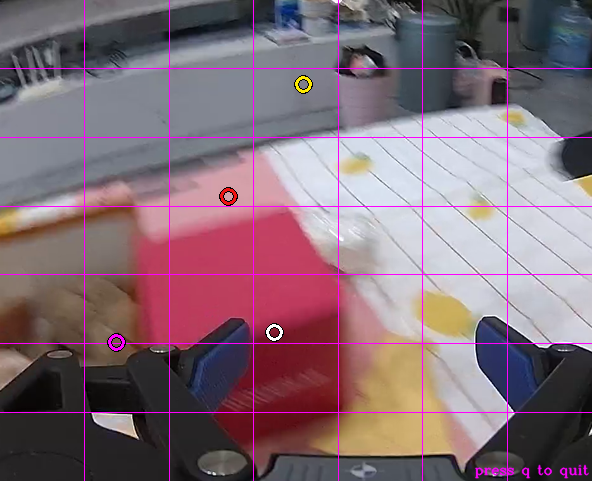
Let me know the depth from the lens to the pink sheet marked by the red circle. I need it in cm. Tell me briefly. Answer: 59.4 cm from the camera.
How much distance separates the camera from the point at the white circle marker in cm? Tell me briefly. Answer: Its depth is about 25.6 cm.
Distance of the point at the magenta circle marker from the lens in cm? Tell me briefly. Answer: Maybe 35.7 cm.
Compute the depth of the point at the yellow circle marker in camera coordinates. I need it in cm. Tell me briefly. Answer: It's about 179.9 cm away.
